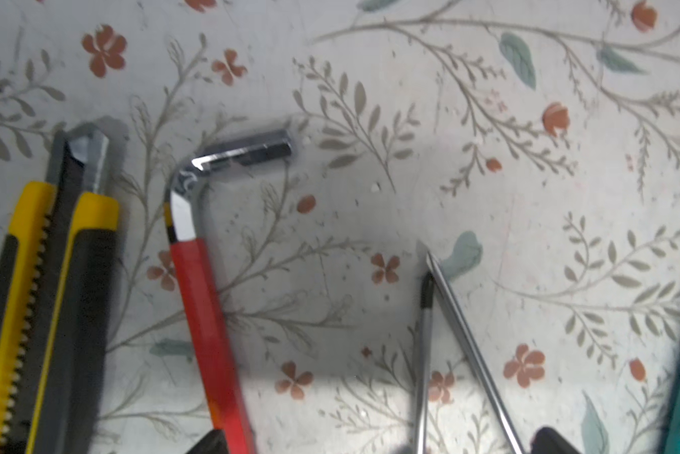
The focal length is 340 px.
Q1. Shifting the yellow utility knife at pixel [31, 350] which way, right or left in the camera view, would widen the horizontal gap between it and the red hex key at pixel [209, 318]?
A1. left

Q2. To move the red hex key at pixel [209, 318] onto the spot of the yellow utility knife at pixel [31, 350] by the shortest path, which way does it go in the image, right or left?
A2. left

